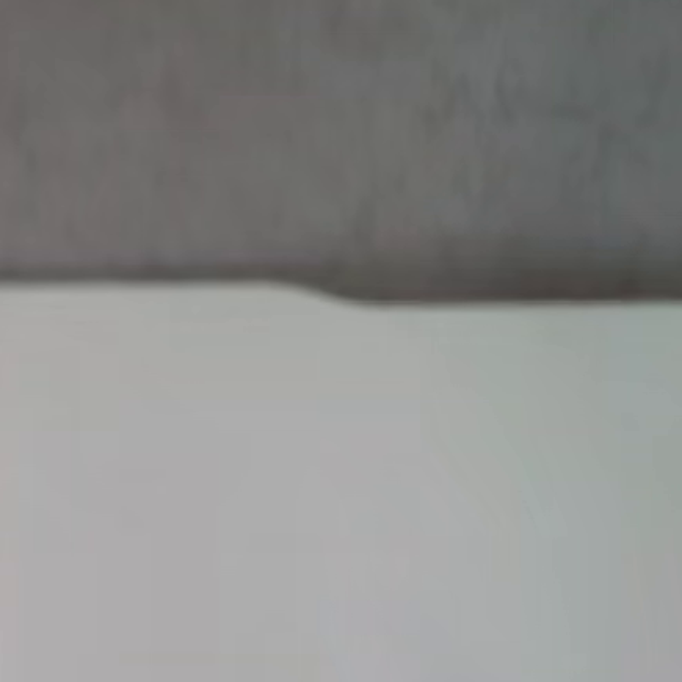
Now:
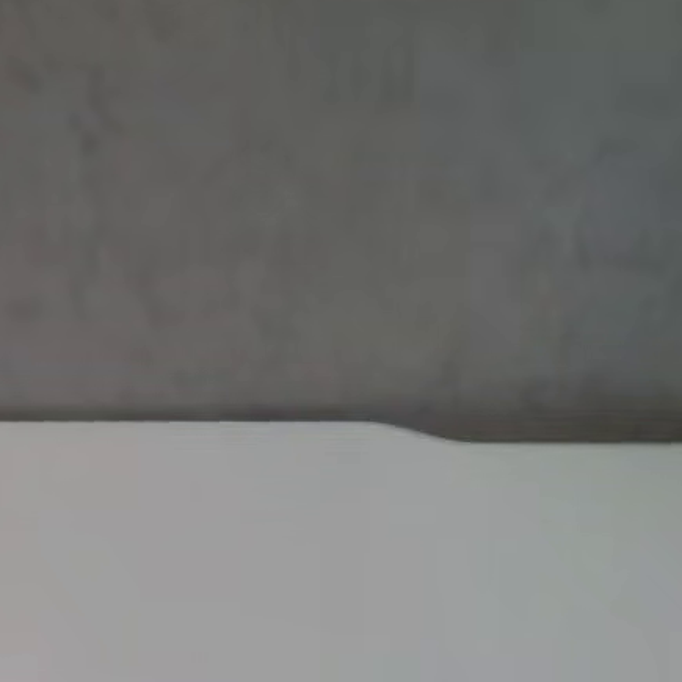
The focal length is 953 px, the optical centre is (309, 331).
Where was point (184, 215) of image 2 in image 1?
[82, 57]
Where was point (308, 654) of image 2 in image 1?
[211, 533]
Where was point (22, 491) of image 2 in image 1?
out of view
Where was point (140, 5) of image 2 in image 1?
out of view
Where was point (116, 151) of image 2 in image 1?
out of view
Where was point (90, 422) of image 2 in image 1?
[3, 285]
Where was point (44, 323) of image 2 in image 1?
out of view
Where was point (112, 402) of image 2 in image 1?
[26, 262]
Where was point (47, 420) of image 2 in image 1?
out of view
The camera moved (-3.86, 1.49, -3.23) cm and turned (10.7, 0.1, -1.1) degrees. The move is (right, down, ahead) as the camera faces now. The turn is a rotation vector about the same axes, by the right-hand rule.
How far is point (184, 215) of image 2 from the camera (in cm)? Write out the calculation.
In image 1: (82, 57)
Lens distortion: small
Without the rotation = (82, 57) rotated by (-10.7, -0.1, 1.1) degrees = (92, 238)
Parallax in x = 92 − 184 = -92 px
Pixels from centre = 92 − 309 = -217 px
Depth = (focal length × move right − pixels from centre × move ahead) / parallax = (953 × (-3.86) − (-217) × (-3.23)) / (-92) = (-3678.58 − 700.91) / (-92) = -4379.49 / (-92) = 47.6 cm
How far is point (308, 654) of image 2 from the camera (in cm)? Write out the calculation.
In image 1: (211, 533)
Lens distortion: small
Without the rotation = (211, 533) rotated by (-10.7, -0.1, 1.1) degrees = (198, 727)
Parallax in x = 198 − 308 = -110 px
Pixels from centre = 198 − 309 = -111 px
Depth = (focal length × move right − pixels from centre × move ahead) / parallax = (953 × (-3.86) − (-111) × (-3.23)) / (-110) = (-3678.58 − 358.53) / (-110) = -4037.11 / (-110) = 36.7 cm
